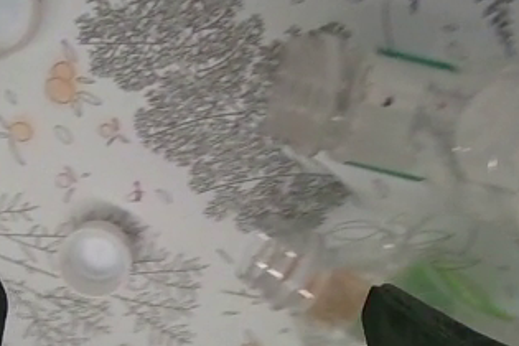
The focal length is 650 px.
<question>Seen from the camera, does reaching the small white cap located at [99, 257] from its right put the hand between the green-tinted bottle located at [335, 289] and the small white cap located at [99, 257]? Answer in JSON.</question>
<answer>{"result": "yes"}</answer>
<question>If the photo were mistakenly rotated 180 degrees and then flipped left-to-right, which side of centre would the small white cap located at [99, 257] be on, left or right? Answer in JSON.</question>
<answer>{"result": "left"}</answer>
